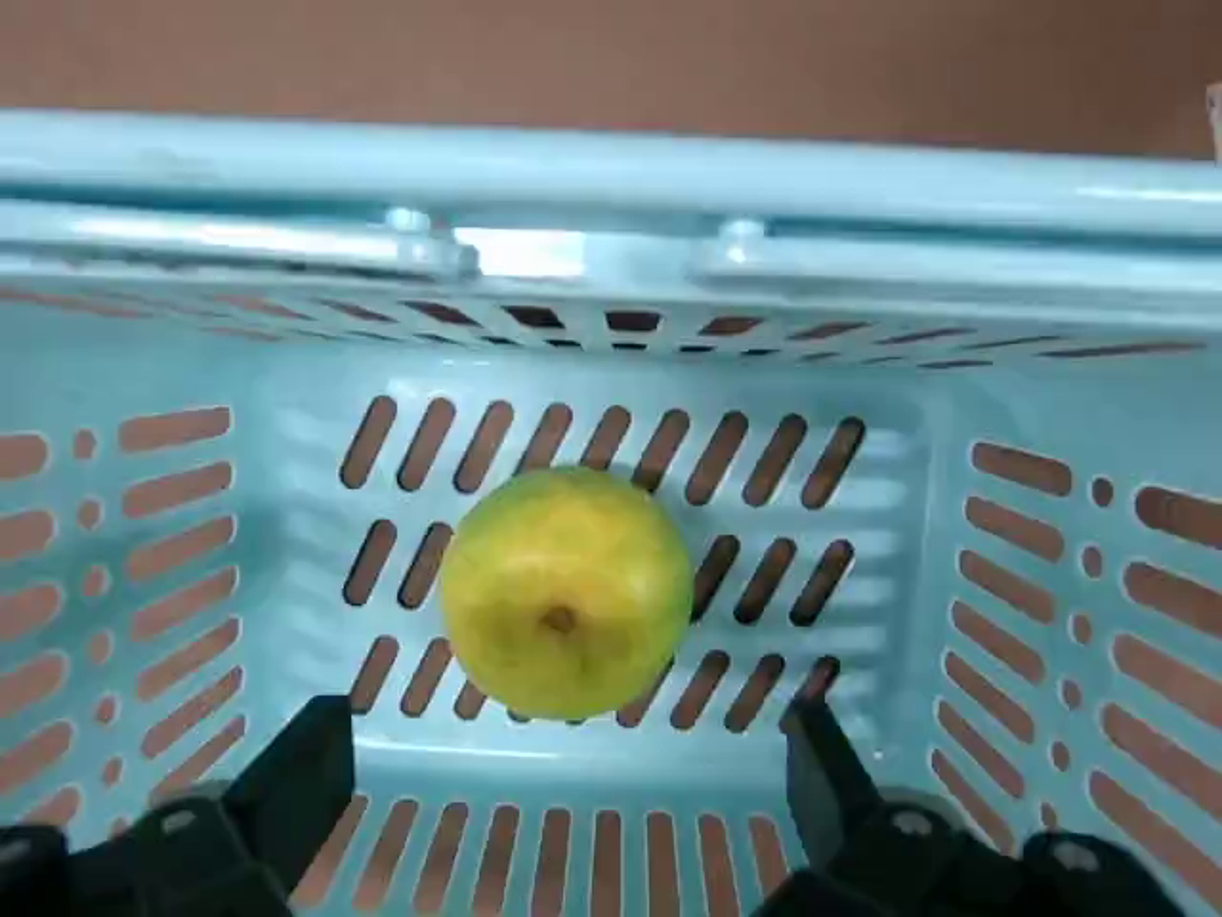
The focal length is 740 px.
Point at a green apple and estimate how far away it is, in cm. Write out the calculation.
Location: (569, 591)
Edge pixels: (530, 471), (603, 714)
Apparent size = √((603 - 530)² + (714 - 471)²) = 254 px
Real size ≈ 7.9 cm
Distance from the camera = focal length · real size / apparent size = 740 · 7.9 / 254 = 23.0 cm
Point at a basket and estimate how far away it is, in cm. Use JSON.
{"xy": [764, 161], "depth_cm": 9.1}
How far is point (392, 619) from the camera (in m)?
0.29
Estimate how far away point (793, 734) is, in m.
0.13
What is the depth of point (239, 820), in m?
0.10
